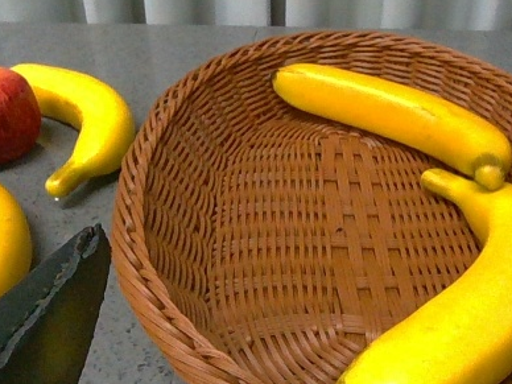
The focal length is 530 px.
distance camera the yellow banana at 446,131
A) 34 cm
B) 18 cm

A)

